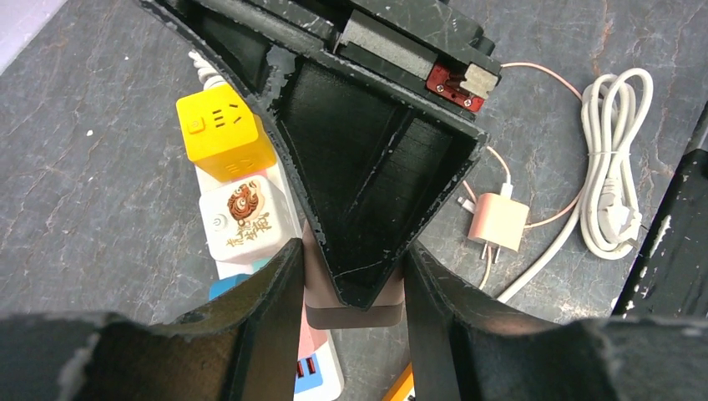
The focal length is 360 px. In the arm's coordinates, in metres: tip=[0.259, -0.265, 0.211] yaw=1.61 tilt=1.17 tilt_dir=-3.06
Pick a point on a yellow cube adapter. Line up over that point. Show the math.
Yellow cube adapter: at (227, 144)
Spot straight below the gripper: (354, 246)
Offset right in the image ≈ -0.113 m
Offset up in the image ≈ 0.102 m
Image right, in the arm's axes = (cos(yaw), sin(yaw)) = (cos(1.61), sin(1.61)) = (-0.039, 0.999)
Image up, in the arm's axes = (-sin(yaw), cos(yaw)) = (-0.999, -0.039)
Move = offset right · image right + offset up · image up = -0.113 · (-0.039, 0.999) + 0.102 · (-0.999, -0.039) = (-0.097, -0.117) m
New position = tip + move = (0.259, -0.265) + (-0.097, -0.117) = (0.162, -0.382) m
Length of the move = √((-0.097)² + (-0.117)²) = 0.152 m
Lined up before moving (within 0.02 m)? 0.152 ≥ 0.02, so no
